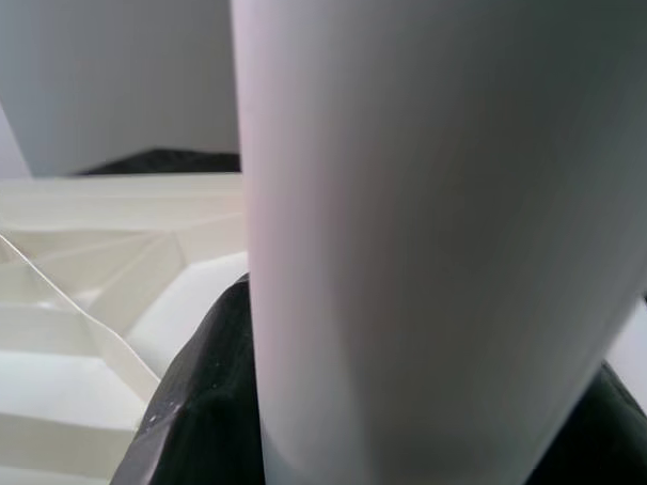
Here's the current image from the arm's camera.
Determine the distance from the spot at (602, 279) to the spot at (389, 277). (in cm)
2.7

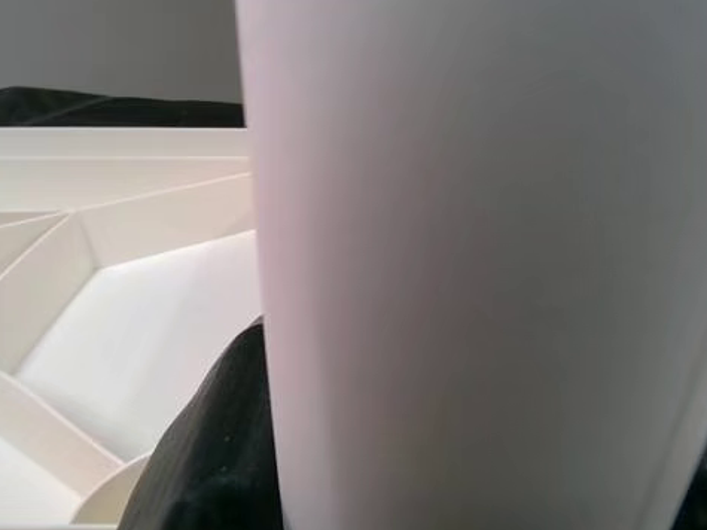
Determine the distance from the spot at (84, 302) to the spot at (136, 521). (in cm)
23.1

